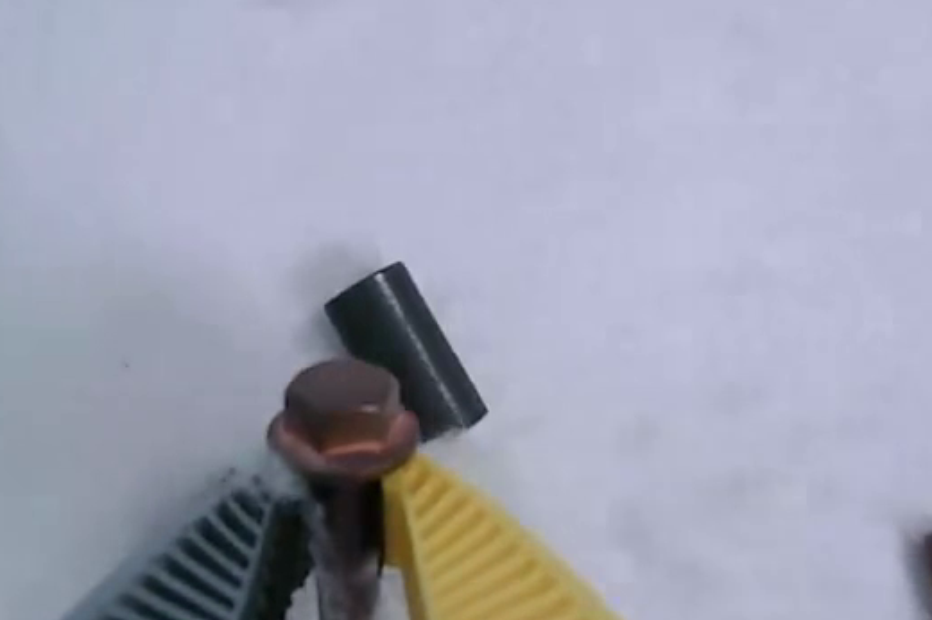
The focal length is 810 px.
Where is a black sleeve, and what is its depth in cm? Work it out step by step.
Location: (407, 348)
Endpoints: (359, 280), (447, 432)
Span in pixels = sqrt((447 - 359)^2 + (432 - 280)^2) = 176 px
Actual span: about 3.3 cm
Distance from the camera = focal length * actual span / span in pixels = 810 * 3.3 / 176 = 15.2 cm
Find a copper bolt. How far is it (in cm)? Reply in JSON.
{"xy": [343, 414], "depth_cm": 11.2}
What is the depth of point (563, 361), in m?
0.171
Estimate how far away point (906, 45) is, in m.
0.188
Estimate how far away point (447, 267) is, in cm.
17.3
